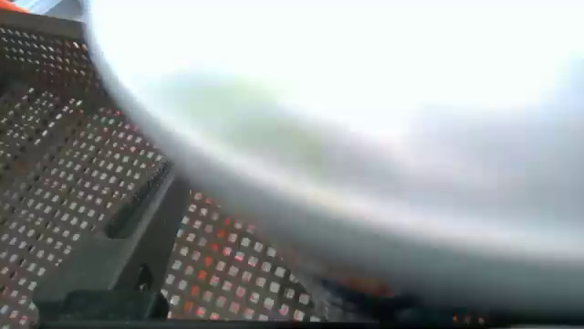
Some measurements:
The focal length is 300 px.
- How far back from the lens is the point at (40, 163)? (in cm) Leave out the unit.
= 29.3
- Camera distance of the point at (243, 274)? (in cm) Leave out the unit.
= 22.1
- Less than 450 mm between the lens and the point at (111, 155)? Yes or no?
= Yes
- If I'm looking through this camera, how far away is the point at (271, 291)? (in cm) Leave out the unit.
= 21.4
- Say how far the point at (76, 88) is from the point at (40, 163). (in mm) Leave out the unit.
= 84
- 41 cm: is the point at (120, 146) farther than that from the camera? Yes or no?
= No
